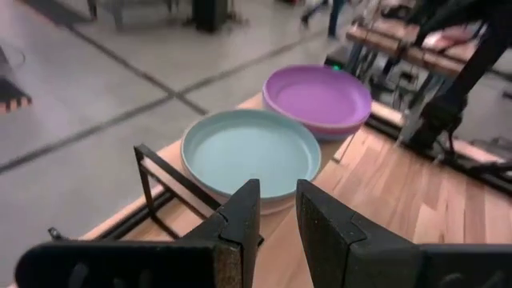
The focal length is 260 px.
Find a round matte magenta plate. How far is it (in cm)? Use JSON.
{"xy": [315, 94], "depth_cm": 50.9}
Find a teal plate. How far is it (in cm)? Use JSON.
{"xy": [244, 144], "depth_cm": 39.1}
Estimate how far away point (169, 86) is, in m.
2.372
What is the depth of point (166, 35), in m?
3.247
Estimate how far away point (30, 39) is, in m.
2.589
